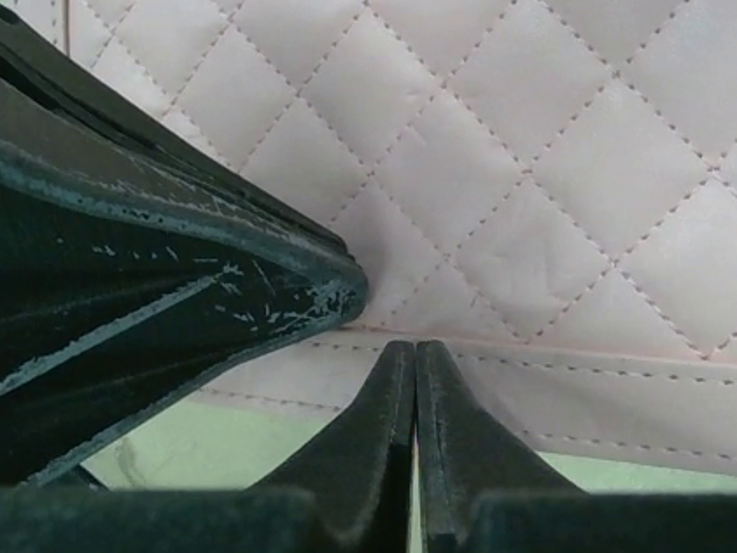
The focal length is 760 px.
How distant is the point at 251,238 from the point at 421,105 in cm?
4.6

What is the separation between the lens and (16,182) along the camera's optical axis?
88 mm

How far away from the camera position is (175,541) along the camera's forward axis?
33mm

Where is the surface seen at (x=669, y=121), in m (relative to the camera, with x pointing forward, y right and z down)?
(0.125, 0.051, -0.026)

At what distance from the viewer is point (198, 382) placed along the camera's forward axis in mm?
136

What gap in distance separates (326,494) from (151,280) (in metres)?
0.057

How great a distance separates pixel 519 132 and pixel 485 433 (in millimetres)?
63

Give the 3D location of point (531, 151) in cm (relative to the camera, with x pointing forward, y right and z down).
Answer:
(13.6, 3.0, -2.3)

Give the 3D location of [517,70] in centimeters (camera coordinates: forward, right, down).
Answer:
(13.6, 2.7, -3.7)

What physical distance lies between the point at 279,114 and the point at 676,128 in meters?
0.079

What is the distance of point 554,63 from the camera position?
133mm

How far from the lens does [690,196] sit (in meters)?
0.124

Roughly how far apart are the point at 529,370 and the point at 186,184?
0.069m

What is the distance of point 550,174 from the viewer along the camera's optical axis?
13.5cm

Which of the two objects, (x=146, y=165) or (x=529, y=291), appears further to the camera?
(x=529, y=291)

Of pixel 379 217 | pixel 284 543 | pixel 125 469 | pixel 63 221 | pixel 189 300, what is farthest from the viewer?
pixel 125 469

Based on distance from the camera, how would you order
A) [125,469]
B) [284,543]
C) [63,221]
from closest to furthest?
[284,543] < [63,221] < [125,469]

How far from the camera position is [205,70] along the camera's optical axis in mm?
166

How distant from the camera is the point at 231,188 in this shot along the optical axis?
0.131 metres

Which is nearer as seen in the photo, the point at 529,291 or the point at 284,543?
the point at 284,543

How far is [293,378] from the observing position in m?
0.167

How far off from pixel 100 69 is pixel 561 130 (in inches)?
4.26

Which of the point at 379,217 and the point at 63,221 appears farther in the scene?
the point at 379,217
